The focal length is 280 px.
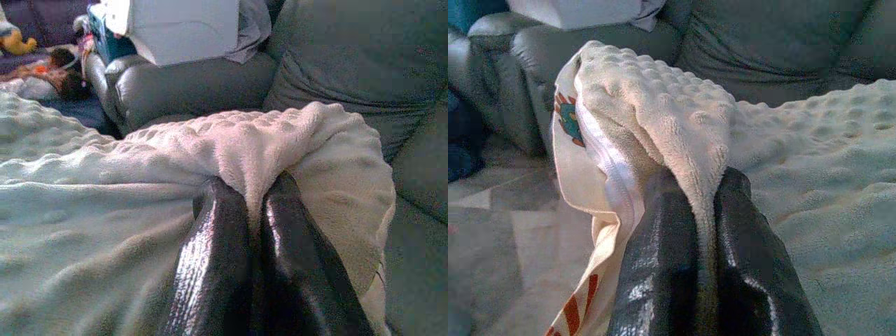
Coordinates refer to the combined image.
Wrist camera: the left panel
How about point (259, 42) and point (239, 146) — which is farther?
point (259, 42)

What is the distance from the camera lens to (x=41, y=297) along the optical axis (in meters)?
0.076

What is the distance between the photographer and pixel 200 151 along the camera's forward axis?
10.2 centimetres

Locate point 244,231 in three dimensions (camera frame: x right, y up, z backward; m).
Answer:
(0.005, -0.015, -0.065)

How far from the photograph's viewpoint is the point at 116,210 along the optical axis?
10.6 cm

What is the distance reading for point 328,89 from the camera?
0.829 metres

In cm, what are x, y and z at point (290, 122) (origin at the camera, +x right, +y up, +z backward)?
(2.8, 1.8, -12.0)

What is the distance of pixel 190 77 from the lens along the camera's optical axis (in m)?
0.938

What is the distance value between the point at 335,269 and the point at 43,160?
0.418 feet

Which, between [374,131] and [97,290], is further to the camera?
[374,131]

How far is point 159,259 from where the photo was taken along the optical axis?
0.092 meters

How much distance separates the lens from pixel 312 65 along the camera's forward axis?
0.866 m

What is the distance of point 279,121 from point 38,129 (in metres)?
0.196

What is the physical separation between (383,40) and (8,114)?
780 millimetres

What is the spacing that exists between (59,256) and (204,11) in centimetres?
97.9

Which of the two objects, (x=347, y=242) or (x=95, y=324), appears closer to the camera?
(x=95, y=324)

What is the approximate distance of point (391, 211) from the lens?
0.114m

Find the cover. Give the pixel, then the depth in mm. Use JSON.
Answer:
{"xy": [231, 151], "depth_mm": 92}
